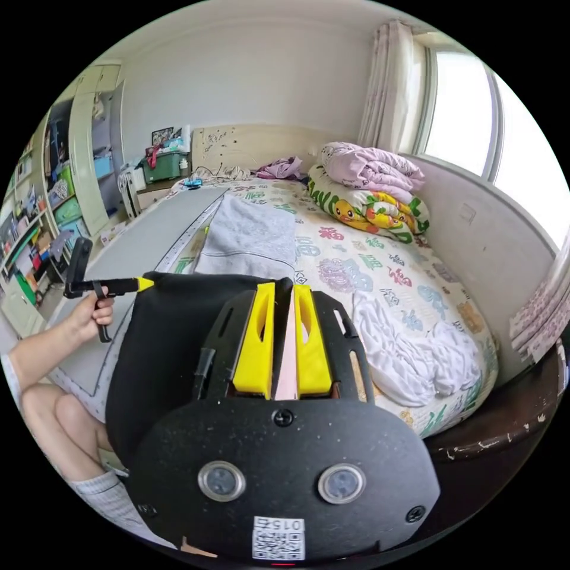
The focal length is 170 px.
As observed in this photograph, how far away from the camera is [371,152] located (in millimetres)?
576

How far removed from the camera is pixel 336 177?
80.6 centimetres

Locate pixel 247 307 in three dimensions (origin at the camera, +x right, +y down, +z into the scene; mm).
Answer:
(-22, 10, 95)

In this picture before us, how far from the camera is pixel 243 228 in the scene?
0.461 metres

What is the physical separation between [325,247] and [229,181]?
125.3 cm

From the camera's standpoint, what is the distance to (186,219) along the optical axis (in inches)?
27.29

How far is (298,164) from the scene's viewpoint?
4.595 ft

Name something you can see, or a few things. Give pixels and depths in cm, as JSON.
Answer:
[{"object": "crumpled white cloth", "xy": [415, 350], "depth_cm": 32.4}, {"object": "printed cream mattress cover", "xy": [380, 261], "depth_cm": 60.2}, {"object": "rolled pink quilt", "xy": [374, 166], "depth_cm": 60.6}]

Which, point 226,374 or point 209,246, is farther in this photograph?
point 209,246

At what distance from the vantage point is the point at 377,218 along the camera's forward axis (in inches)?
28.22

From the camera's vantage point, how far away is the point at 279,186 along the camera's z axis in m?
1.225

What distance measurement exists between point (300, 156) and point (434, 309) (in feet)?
6.424

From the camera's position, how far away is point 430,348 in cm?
32.7

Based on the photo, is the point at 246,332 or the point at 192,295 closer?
the point at 246,332

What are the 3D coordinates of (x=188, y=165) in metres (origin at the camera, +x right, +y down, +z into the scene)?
(-1.105, -1.415, 1.405)

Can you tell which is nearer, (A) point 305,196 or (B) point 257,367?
(B) point 257,367

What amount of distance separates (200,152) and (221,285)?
2107mm

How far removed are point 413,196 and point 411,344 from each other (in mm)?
883
